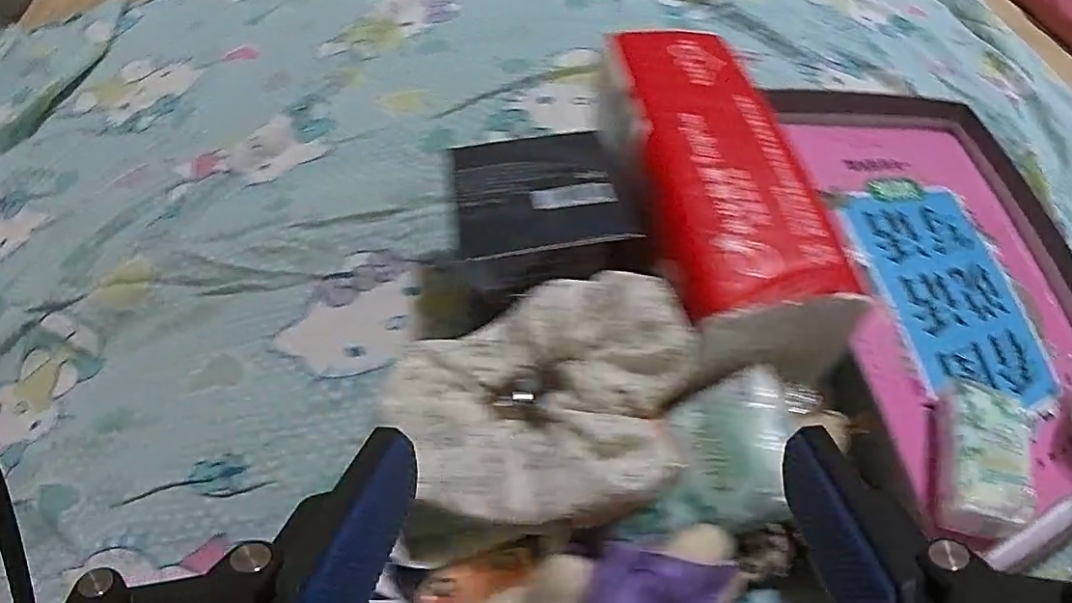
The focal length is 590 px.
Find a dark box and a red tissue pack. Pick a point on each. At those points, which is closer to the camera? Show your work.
Dark box: pixel (537, 206), depth ~ 24.5 cm
Red tissue pack: pixel (746, 241), depth ~ 21.2 cm
Comparison: 21.2 < 24.5
Closer to the camera: red tissue pack
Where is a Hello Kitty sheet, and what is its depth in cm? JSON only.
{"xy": [162, 219], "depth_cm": 28.0}
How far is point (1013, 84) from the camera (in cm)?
48.6
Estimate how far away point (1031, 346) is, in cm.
30.5
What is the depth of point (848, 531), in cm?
8.5
